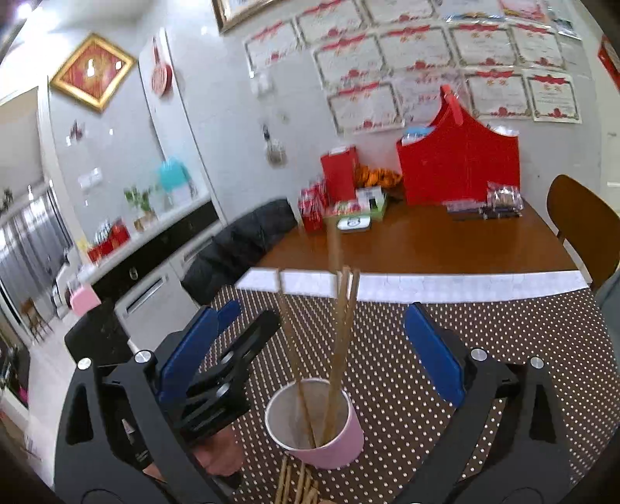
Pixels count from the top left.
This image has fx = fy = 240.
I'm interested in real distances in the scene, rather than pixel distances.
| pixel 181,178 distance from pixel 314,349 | 51.9 in |
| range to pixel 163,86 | 38.1 in |
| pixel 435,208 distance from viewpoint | 25.9 in |
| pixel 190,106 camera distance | 42.4 in |
